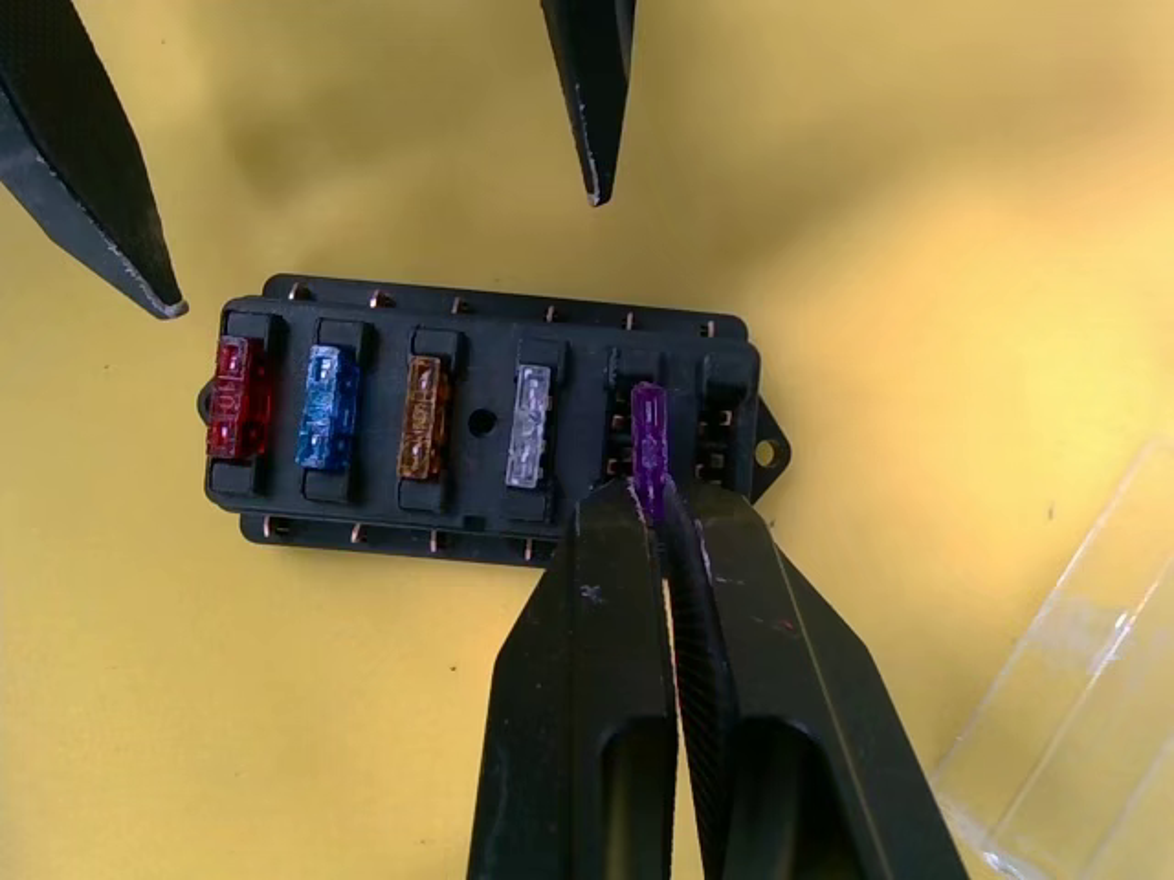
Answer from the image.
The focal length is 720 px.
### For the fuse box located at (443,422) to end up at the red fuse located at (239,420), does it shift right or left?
left

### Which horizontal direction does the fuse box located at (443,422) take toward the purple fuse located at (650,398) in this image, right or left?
right

